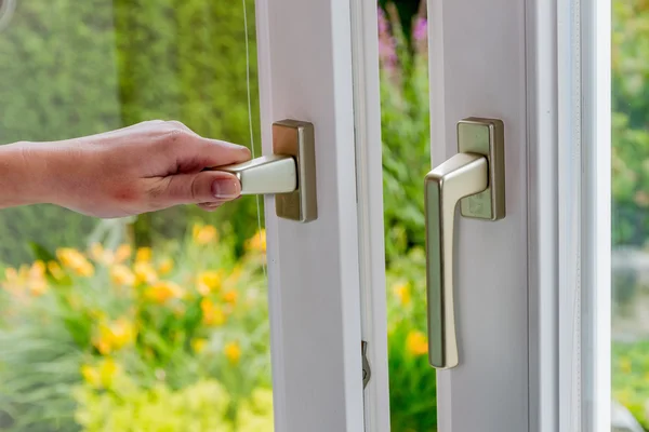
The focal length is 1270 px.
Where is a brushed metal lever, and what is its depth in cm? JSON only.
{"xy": [439, 206], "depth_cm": 80.4}
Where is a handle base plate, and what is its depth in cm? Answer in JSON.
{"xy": [494, 153], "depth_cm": 81.1}
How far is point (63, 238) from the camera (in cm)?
94.5
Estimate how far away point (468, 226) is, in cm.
83.8
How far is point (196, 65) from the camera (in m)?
0.945
